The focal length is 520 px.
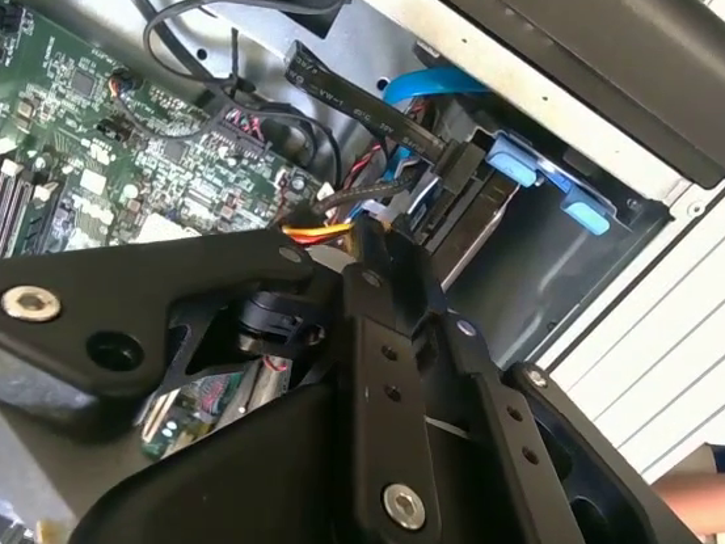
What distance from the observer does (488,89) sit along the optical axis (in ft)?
0.521

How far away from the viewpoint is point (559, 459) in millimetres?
101

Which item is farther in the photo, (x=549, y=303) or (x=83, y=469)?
(x=549, y=303)

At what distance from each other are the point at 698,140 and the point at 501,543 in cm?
13.4

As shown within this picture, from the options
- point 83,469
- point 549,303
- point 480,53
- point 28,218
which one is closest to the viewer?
point 83,469

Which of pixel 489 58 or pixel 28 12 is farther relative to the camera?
pixel 28 12

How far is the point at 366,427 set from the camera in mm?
73

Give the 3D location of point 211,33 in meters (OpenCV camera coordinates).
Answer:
(-0.083, -0.131, 0.285)

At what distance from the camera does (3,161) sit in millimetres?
296

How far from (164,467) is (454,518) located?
0.040 m

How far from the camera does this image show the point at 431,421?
92 mm

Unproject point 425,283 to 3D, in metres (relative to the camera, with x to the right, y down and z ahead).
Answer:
(0.016, 0.003, 0.134)

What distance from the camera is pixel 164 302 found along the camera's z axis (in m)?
0.079

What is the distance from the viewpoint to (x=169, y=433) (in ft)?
1.316

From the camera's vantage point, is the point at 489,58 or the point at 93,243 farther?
the point at 93,243

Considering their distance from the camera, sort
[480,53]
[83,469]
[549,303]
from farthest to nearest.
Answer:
1. [549,303]
2. [480,53]
3. [83,469]

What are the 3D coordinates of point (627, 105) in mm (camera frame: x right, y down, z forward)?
(75, -47, 145)

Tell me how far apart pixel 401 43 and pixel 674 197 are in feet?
0.371

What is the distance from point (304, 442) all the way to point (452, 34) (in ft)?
0.373

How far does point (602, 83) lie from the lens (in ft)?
0.469

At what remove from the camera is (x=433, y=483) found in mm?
70

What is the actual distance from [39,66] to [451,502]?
322mm

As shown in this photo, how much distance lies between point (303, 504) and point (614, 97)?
136 millimetres
